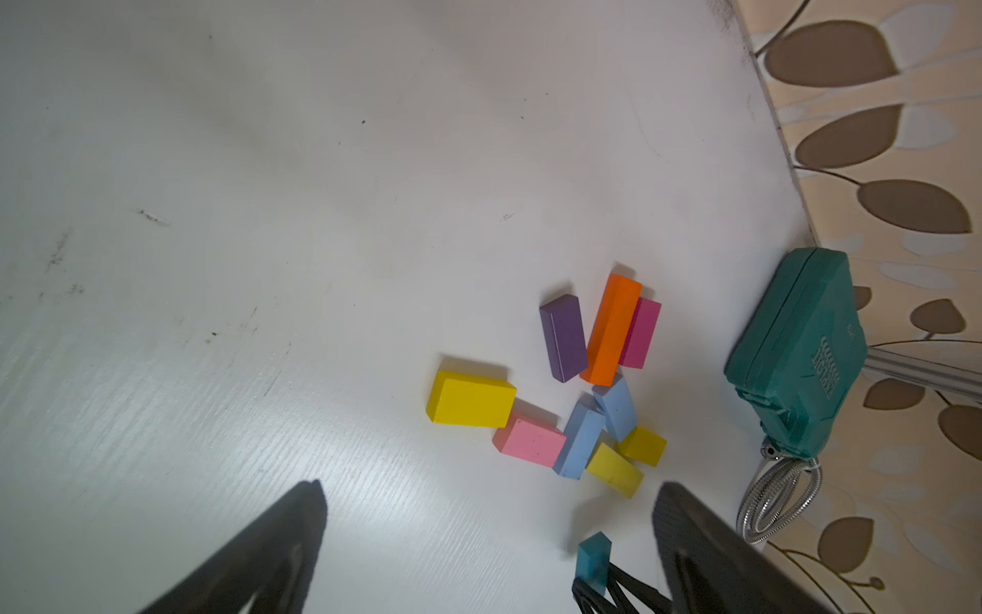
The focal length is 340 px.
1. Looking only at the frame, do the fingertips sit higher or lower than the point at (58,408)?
In the frame, the fingertips appear lower than the point at (58,408).
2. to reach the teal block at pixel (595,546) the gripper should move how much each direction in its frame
0.102 m right, 0.260 m down and 0.136 m forward.
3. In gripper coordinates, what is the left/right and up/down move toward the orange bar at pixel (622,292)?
The in-plane displacement from the gripper axis to the orange bar at pixel (622,292) amounts to 0.110 m right and 0.032 m down.
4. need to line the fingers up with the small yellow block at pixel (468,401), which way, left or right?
It's left for the small yellow block at pixel (468,401).
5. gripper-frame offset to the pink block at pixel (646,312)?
In the end effector's own frame, reaching the pink block at pixel (646,312) takes a move of 0.138 m right, 0.054 m down and 0.206 m forward.
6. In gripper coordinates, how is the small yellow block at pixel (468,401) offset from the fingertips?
The fingertips will meet the small yellow block at pixel (468,401) after a gripper-frame move of 0.015 m left, 0.072 m down and 0.119 m forward.
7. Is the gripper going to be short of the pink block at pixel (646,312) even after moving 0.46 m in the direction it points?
No
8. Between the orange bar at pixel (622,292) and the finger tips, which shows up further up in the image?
The orange bar at pixel (622,292) is further up in the image.
